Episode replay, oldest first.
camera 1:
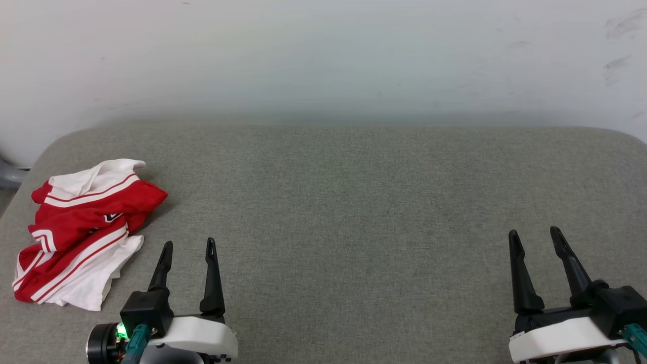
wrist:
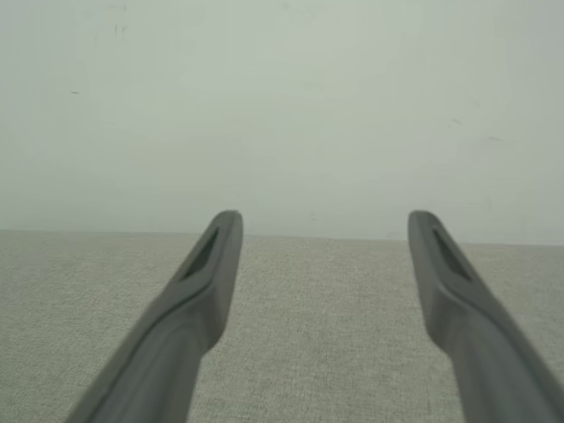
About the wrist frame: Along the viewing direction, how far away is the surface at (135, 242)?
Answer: Around 535 millimetres.
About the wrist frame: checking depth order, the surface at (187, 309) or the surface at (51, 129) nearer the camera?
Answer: The surface at (187, 309).
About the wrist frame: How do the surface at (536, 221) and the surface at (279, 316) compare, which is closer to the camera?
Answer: The surface at (279, 316).
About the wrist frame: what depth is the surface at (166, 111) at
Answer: Around 679 millimetres.
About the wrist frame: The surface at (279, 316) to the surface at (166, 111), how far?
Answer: Around 447 millimetres.
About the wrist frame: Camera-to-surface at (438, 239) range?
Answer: Around 93 millimetres.
